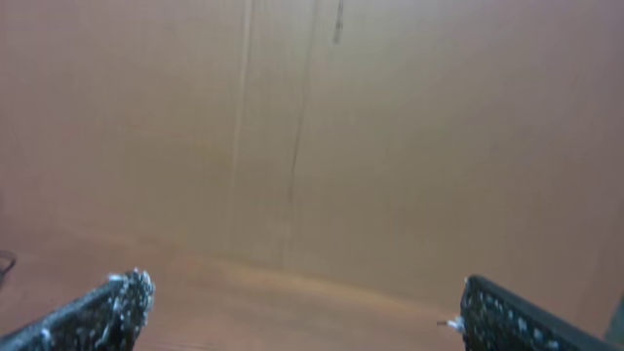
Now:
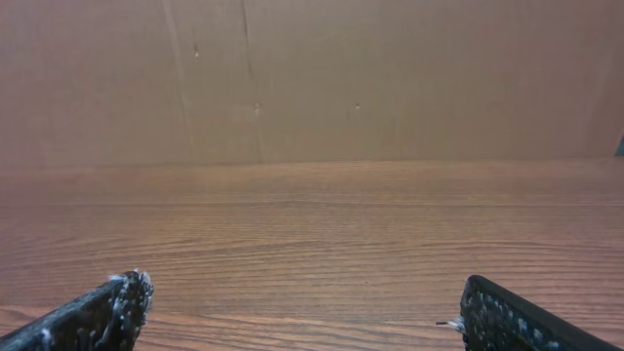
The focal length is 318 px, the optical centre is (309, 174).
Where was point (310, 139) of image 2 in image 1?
[329, 259]
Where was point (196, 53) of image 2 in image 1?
[251, 170]
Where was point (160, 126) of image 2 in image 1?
[205, 218]
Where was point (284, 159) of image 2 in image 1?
[303, 270]
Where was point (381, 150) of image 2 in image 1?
[390, 283]
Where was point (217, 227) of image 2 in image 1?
[237, 336]
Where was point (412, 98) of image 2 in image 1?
[424, 246]
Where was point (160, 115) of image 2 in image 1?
[207, 209]
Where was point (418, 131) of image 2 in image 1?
[425, 274]
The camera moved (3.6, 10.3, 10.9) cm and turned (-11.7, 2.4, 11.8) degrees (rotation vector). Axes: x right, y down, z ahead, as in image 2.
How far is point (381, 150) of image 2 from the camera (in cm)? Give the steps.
Match in image 1: (390, 283)
Lens distortion: small
Corrected for the turn = (390, 283) rotated by (11.7, -2.4, -11.8) degrees = (386, 198)
Parallax in y = 198 - 150 = 48 px
Pixels from centre = 198 - 174 = 24 px
Depth = (focal length * move down - pixels from centre * move ahead) / parallax = (318 * 10.3 - 24 * 10.9) / 48 = (3275.4 - 261.6) / 48 = 3013.8 / 48 = 62.8 cm
